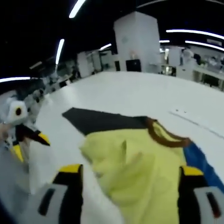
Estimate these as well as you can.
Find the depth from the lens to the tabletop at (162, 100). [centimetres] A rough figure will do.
41 cm from the camera.
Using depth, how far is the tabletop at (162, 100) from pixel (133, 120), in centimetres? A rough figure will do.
20 cm or so.
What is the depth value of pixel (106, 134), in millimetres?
Close to 290 mm.
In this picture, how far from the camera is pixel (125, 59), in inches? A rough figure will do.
Its depth is about 105 in.
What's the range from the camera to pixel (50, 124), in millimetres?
456 mm.
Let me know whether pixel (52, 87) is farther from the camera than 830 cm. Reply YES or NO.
NO
